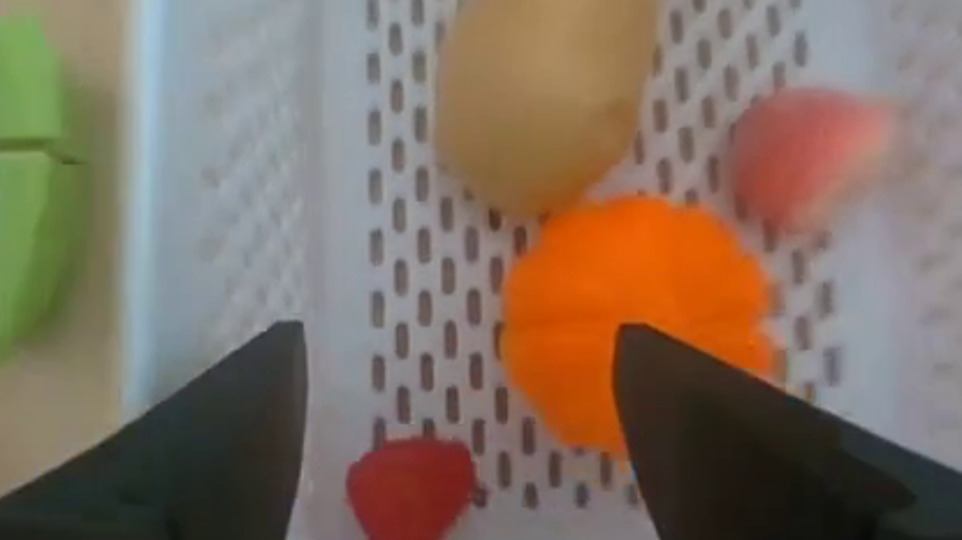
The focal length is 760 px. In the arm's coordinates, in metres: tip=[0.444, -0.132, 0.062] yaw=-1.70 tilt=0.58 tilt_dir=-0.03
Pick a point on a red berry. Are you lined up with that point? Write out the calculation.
Red berry: at (411, 483)
Where the gripper would land: (438, 386)
Gap right in the image ≈ -0.006 m
Gap up in the image ≈ -0.021 m
Image right, in the arm's axes = (cos(yaw), sin(yaw)) = (cos(-1.70), sin(-1.70)) = (-0.129, -0.992)
Image up, in the arm's axes = (-sin(yaw), cos(yaw)) = (0.992, -0.129)
Move = gap right × image right + gap up × image up = -0.006 × (-0.129, -0.992) + (-0.021) × (0.992, -0.129) = (-0.020, 0.009) m
Target = tip + move = (0.444, -0.132) + (-0.020, 0.009) = (0.424, -0.123) m
Distance to move = √((-0.020)² + 0.009²) = 0.022 m
Lined up (within 0.02 m)? 0.022 ≥ 0.02, so no
